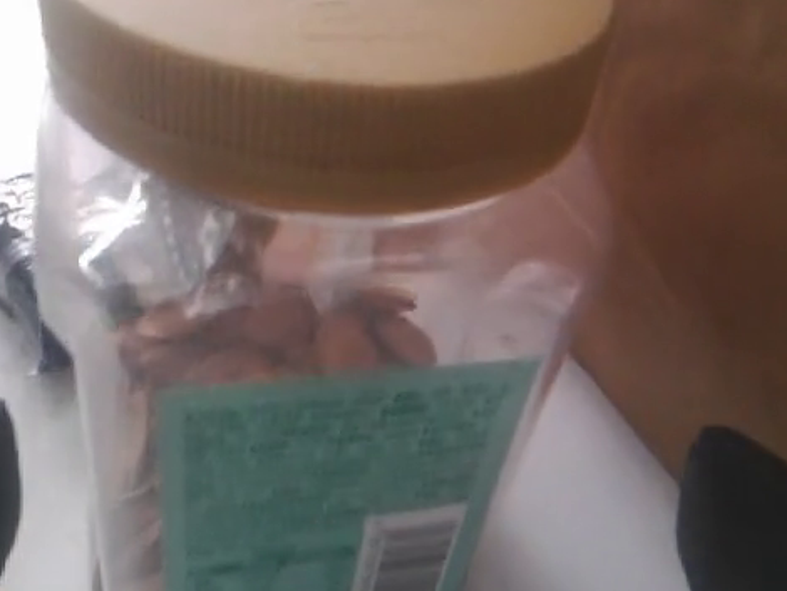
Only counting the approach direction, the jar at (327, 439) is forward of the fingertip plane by 0.012m.
